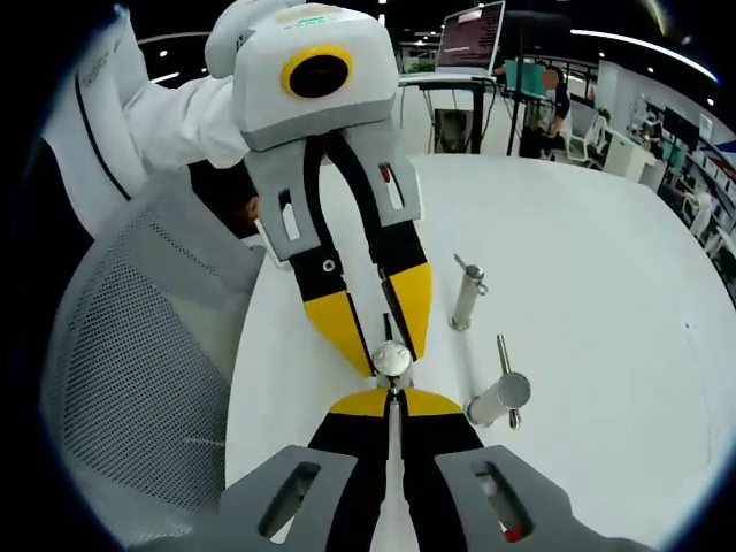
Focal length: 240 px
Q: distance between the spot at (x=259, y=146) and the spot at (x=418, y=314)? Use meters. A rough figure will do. 0.11 meters.
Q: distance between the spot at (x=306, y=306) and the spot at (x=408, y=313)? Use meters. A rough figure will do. 0.05 meters.
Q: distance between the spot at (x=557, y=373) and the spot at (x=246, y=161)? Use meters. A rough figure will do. 0.26 meters.
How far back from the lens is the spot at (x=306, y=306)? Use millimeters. 107 millimeters.
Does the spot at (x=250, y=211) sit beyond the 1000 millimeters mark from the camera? No.
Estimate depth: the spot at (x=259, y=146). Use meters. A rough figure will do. 0.09 meters.
